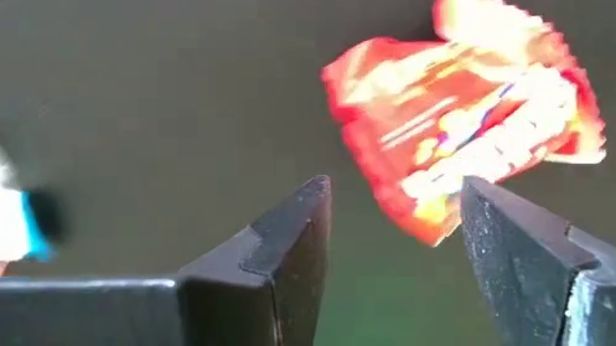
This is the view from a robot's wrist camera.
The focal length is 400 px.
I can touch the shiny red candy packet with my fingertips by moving 1.9 cm to the right, 2.1 cm up and 1.1 cm forward.
